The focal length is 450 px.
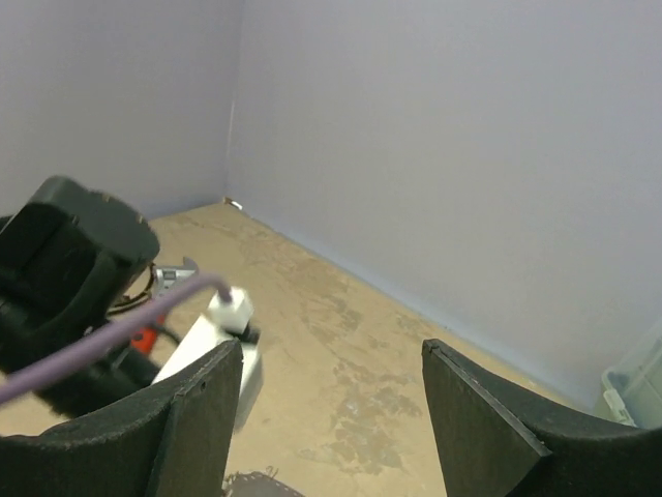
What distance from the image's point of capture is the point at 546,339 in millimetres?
663

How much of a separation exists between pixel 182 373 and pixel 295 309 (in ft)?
1.96

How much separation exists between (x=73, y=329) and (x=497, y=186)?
57.5cm

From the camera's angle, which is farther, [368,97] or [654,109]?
[368,97]

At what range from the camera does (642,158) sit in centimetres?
53.6

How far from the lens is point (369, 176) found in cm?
77.8

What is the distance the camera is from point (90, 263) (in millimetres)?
235

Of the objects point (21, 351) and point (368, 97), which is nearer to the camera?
point (21, 351)

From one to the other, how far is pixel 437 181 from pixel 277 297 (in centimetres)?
31.2

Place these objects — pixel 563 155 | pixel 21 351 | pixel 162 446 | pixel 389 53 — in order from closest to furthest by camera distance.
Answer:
pixel 162 446, pixel 21 351, pixel 563 155, pixel 389 53

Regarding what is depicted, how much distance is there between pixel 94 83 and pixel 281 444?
1.993 feet

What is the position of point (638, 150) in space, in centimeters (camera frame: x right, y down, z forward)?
(37.5, -11.9, 53.7)

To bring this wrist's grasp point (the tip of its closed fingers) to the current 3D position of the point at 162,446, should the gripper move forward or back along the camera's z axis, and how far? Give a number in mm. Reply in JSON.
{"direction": "back", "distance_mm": 67}

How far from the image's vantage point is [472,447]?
3.71 inches

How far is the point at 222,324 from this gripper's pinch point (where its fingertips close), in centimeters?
11.8

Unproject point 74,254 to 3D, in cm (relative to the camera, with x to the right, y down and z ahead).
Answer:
(-13.3, 0.3, 23.4)

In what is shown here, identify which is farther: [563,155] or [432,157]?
[432,157]

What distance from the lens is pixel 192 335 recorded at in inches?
9.62

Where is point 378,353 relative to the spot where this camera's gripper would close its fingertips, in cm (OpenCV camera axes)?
(6.7, 12.4, 49.9)

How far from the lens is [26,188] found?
68.7 centimetres

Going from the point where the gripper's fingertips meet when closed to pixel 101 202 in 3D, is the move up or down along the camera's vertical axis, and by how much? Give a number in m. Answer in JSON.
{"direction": "up", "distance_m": 0.054}

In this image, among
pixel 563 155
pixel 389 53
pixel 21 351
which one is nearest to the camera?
pixel 21 351

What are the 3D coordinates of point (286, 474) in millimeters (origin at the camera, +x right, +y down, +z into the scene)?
(-46, 233, 459)

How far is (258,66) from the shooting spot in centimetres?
87.0

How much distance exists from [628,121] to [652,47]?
83 millimetres

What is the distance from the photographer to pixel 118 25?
2.286ft

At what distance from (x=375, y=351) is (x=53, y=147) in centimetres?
58.2
